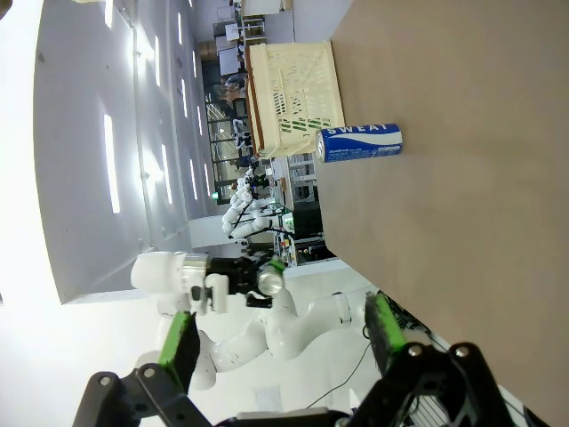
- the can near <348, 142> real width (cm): 5
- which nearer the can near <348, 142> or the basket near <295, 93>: can
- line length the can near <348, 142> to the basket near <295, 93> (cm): 30
